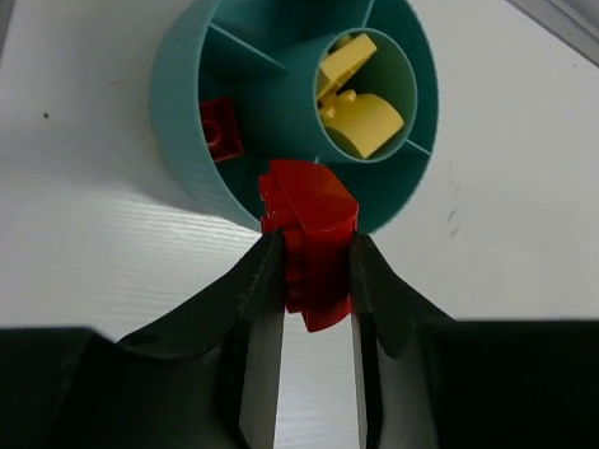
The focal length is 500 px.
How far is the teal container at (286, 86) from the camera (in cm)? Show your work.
Physical span ≈ 15.7 cm
Edge pixels: (152, 82), (436, 91)
Span in pixels = √((436 − 152)² + (91 − 82)²) = 284 px
Distance = focal length × physical span ÷ span in pixels = 500 × 15.7 ÷ 284 = 27.6 cm
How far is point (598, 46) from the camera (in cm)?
59.1
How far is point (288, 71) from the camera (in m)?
0.23
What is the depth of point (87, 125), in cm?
26.4
